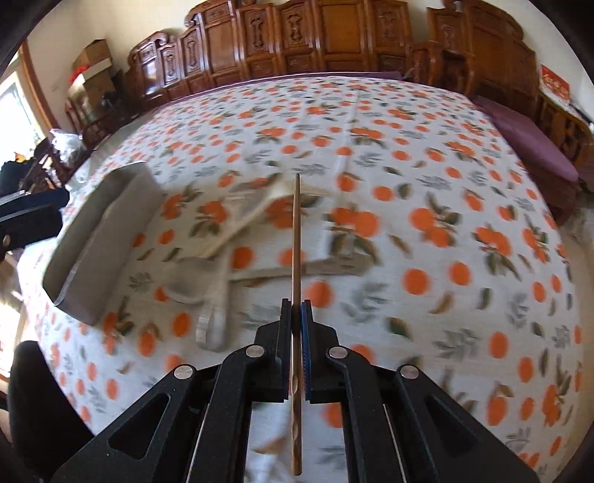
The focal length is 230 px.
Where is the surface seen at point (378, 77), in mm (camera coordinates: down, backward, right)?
(-770, -754, 369)

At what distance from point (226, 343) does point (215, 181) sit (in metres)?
0.192

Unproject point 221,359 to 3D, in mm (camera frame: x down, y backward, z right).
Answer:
(75, -140, -51)

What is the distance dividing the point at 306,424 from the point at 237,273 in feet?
0.403

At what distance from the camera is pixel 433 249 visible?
161 millimetres

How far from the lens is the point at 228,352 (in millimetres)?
142

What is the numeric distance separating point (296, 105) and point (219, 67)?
1168 millimetres

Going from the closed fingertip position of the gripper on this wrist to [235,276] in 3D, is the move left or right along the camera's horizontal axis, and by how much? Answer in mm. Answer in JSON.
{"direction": "left", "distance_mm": 48}

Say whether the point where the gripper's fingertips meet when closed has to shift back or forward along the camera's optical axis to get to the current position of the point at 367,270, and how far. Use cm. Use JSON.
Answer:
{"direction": "forward", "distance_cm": 3.3}

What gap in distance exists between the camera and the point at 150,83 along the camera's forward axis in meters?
1.144

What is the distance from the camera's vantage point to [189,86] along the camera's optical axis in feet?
3.718

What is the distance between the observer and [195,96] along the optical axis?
1.056 metres

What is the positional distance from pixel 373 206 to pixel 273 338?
152mm

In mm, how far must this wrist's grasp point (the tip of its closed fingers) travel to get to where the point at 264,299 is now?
40

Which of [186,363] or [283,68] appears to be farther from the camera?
[283,68]

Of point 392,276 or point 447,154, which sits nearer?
point 392,276

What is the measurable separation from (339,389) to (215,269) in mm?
148

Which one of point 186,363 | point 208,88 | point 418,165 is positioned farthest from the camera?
point 208,88

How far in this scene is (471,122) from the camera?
283 mm

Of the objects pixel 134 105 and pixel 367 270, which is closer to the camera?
pixel 367 270

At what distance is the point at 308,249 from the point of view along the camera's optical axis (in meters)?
0.180

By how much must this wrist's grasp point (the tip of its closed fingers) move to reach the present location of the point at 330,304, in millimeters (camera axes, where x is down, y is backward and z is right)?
(0, -23, 23)

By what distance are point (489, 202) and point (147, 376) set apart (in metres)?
0.365

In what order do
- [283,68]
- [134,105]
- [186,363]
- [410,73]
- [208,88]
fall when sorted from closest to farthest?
1. [186,363]
2. [410,73]
3. [283,68]
4. [208,88]
5. [134,105]

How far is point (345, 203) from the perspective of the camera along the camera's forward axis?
20.2 cm

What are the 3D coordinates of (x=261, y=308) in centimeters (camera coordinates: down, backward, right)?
(4.1, -15.8, -2.4)

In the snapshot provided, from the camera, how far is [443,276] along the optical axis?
0.147 metres
